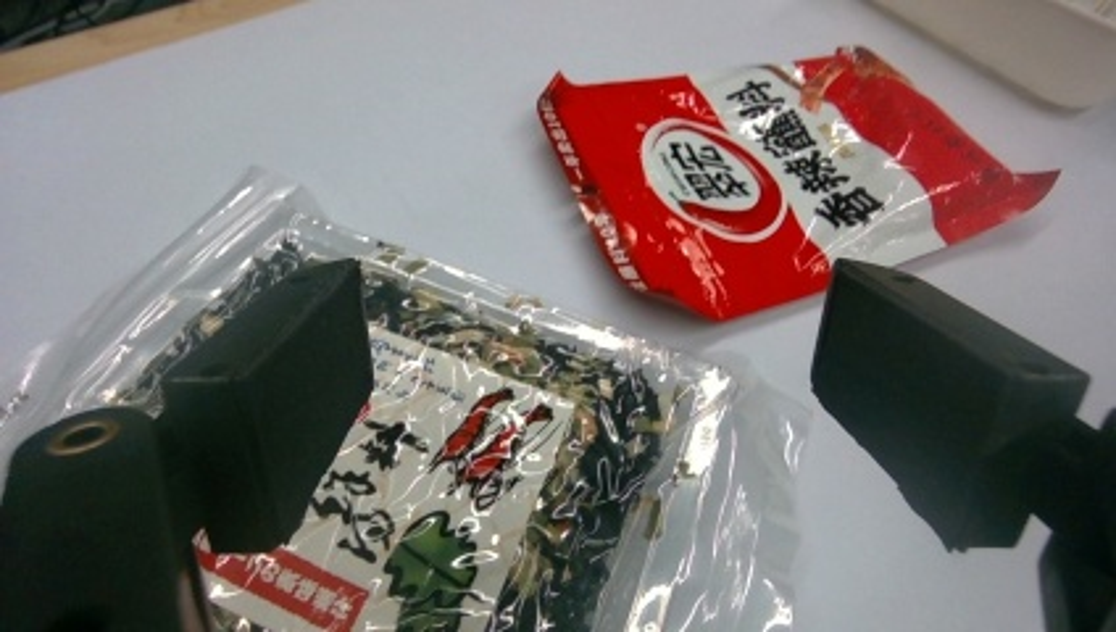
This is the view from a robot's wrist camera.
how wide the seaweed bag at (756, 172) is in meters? 0.204
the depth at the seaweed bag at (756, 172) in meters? 0.285
